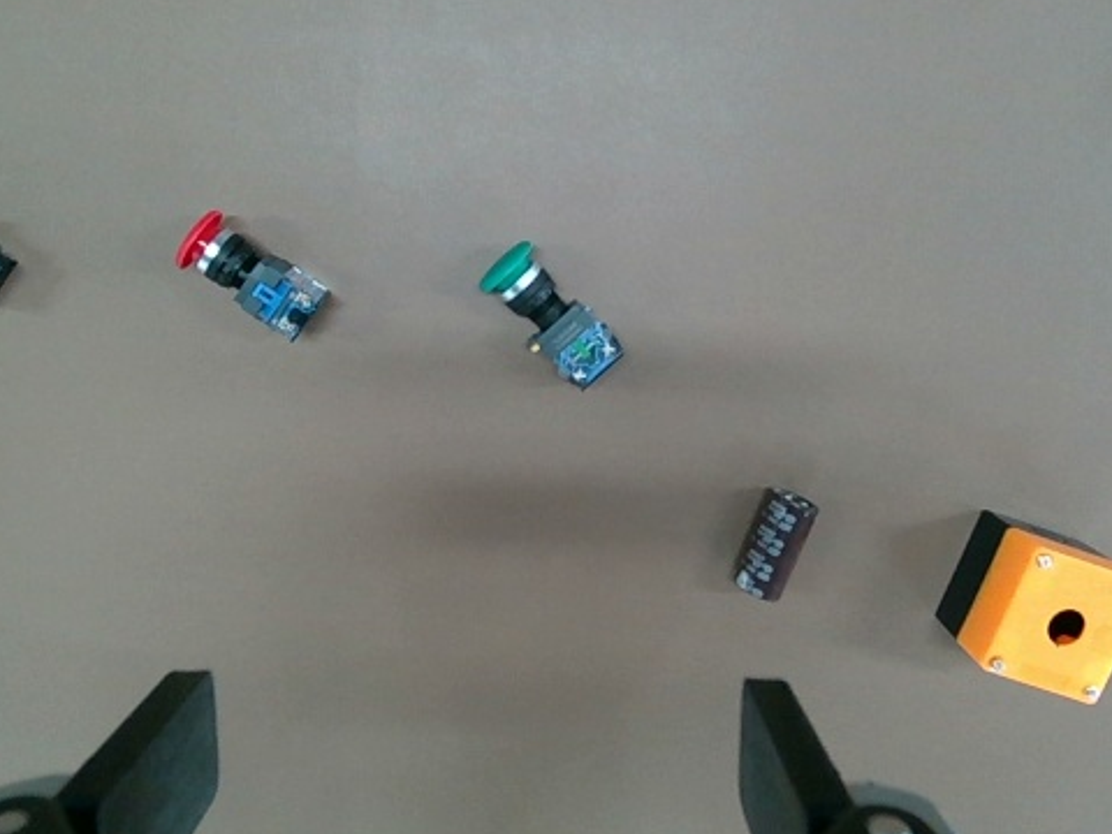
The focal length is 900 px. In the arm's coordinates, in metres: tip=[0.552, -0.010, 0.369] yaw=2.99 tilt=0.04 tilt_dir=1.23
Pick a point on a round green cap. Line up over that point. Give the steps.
Round green cap: at (517, 260)
Spot straight below the gripper: (526, 375)
Offset right in the image: about -0.003 m
Offset up in the image: about 0.068 m
Image right, in the arm's axes = (cos(yaw), sin(yaw)) = (cos(2.99), sin(2.99)) = (-0.989, 0.151)
Image up, in the arm's axes = (-sin(yaw), cos(yaw)) = (-0.151, -0.989)
Move = offset right * image right + offset up * image up = -0.003 * (-0.989, 0.151) + 0.068 * (-0.151, -0.989) = (-0.007, -0.068) m
Goal = tip + move = (0.552, -0.010) + (-0.007, -0.068) = (0.545, -0.078) m
Length of the move = sqrt((-0.007)^2 + (-0.068)^2) = 0.068 m
Lined up before the move (within 0.02 m)? 0.068 >= 0.02, so no
